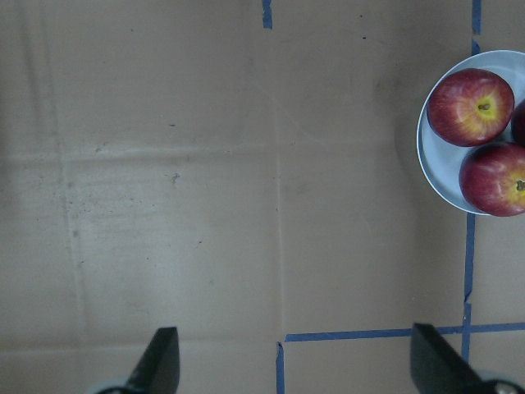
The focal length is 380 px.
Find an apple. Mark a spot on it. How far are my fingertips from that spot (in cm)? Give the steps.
Where the fingertips would meet: at (292, 335), depth ≈ 16.0 cm
Apple: at (471, 104), depth ≈ 36.8 cm
Ahead = object depth − fingertip depth = 36.8 − 16.0 = 20.8 cm
Right of the fingertips ≈ 18.9 cm
Down from the fingertips ≈ -14.9 cm
Straight-line distance = √(ahead² + right² + down²) = √(20.8² + 18.9² + (-14.9)²) = 31.8 cm
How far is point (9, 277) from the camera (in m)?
0.464
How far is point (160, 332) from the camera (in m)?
0.141
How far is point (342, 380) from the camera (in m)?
0.491
